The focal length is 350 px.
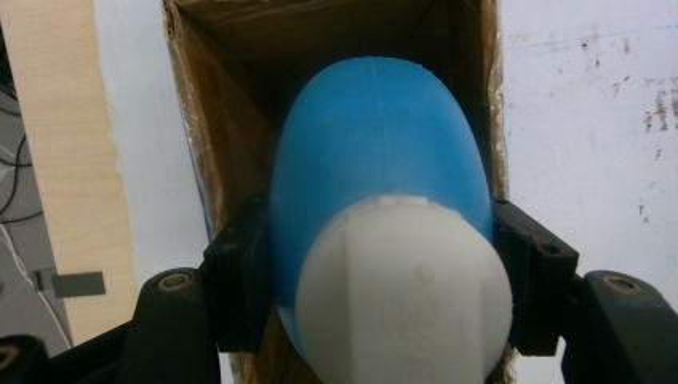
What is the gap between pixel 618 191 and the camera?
27.4 cm

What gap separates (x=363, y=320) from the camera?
0.053 metres

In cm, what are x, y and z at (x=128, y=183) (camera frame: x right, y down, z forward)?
(-17.3, -0.8, 28.3)

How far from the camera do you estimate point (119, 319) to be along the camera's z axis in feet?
1.031

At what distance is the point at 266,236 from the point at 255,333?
2.2cm

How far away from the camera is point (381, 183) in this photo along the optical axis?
0.225 ft

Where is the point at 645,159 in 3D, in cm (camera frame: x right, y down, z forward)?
(24.0, -2.6, 27.1)

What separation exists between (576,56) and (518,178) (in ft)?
0.329

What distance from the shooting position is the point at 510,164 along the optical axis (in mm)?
273

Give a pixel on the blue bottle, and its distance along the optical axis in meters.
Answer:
[376,151], 0.072 meters

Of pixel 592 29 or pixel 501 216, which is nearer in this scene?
pixel 501 216

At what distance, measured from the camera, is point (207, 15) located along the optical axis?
11.3 centimetres

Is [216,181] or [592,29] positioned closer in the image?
[216,181]

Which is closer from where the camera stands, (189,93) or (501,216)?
(501,216)

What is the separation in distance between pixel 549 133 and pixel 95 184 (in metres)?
0.378

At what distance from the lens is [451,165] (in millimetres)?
76

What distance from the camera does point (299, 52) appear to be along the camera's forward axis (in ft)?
0.551

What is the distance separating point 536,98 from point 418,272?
269mm
